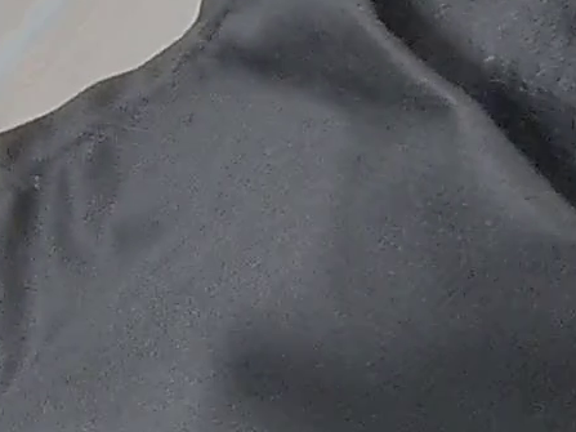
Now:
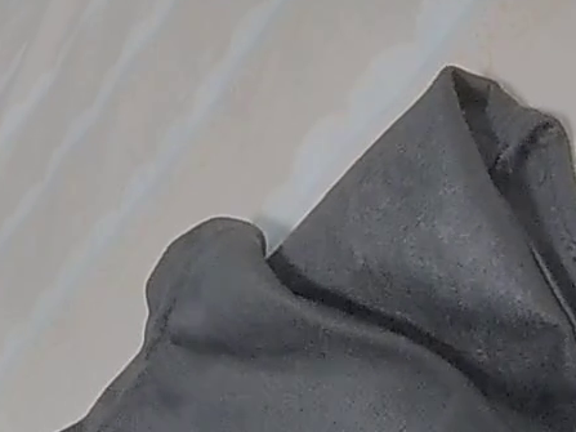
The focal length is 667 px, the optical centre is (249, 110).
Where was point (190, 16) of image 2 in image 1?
out of view
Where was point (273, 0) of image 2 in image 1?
out of view
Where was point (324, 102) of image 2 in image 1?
out of view
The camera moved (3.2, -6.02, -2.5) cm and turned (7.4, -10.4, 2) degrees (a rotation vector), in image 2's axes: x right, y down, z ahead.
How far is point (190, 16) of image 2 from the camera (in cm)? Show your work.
In image 1: out of view, so can't triangulate
Depth ≈ 30.1 cm
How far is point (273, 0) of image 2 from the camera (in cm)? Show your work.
In image 1: out of view, so can't triangulate
Depth ≈ 25.5 cm
